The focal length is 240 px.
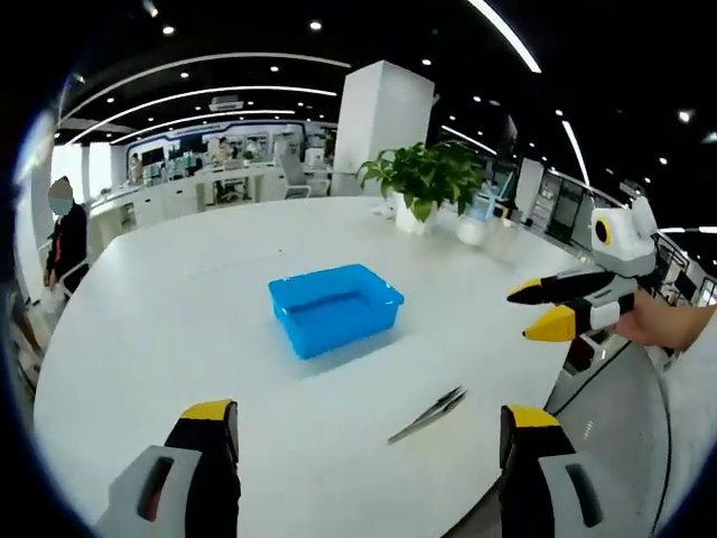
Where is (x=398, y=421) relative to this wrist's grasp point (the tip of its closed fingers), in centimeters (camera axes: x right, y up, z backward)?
(2.7, -8.7, -11.5)

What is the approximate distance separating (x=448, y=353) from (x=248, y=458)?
0.30 metres

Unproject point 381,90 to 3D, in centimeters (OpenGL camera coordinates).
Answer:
(13.5, 244.2, -213.6)

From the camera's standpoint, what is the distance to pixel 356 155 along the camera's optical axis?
275.0 cm

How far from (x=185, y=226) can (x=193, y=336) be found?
603 mm

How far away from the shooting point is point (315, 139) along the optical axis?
465.7cm

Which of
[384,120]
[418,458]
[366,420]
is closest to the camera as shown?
[418,458]

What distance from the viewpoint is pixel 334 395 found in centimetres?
25.1

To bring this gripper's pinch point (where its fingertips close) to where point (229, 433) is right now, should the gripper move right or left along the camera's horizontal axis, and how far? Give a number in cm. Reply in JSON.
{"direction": "left", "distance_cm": 5.9}

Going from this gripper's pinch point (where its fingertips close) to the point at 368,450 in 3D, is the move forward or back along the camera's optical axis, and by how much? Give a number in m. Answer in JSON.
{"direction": "forward", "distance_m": 0.083}

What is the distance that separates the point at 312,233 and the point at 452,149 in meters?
0.50

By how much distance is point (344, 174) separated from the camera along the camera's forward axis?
281.7cm

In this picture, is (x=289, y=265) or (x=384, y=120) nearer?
(x=289, y=265)

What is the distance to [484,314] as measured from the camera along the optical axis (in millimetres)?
429

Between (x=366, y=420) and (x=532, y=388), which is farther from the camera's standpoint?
(x=532, y=388)

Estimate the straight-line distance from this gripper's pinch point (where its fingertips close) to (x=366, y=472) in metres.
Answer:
0.13

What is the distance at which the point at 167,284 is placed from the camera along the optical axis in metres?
0.36

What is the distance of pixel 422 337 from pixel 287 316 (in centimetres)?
20.2

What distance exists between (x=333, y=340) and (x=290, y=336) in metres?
0.06

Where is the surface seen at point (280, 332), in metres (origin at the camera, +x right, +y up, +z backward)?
(-0.129, -0.062, -0.321)

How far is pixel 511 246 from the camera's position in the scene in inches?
25.61

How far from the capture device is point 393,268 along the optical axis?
1.750ft

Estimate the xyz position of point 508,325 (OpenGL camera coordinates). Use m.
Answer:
(0.269, -0.071, -0.404)

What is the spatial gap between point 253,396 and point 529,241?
1.35 m

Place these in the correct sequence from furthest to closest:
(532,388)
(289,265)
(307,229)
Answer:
1. (307,229)
2. (289,265)
3. (532,388)

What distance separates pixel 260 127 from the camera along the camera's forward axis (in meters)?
3.90
